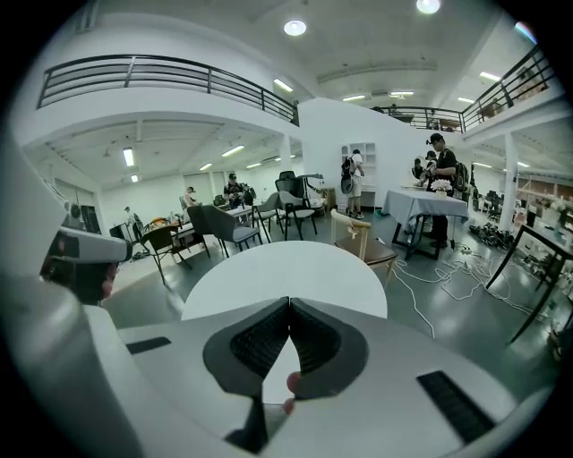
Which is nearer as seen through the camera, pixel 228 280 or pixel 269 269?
pixel 228 280

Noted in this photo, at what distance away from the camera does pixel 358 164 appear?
2.553 metres

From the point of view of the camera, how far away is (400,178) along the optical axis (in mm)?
2961

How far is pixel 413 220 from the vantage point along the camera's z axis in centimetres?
102.3

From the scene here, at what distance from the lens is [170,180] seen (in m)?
4.689

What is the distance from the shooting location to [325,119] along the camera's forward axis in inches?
135.37

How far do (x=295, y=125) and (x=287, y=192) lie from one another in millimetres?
3268

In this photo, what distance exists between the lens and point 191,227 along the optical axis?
202.0cm

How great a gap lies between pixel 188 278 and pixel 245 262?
1.595 metres

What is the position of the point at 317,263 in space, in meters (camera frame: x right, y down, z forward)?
(0.094, 0.102, 0.432)

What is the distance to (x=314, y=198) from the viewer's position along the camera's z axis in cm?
350.7

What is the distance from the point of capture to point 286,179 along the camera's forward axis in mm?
2676

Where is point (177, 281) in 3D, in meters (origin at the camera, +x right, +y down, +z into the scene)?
(-1.442, 0.636, 1.419)

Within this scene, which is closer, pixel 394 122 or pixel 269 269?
pixel 269 269

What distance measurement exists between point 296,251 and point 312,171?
447.8 centimetres

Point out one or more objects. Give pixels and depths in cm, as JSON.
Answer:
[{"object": "table", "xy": [287, 265], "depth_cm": 44.8}]

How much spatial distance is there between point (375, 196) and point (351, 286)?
390.6 centimetres

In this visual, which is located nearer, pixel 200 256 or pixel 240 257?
pixel 240 257
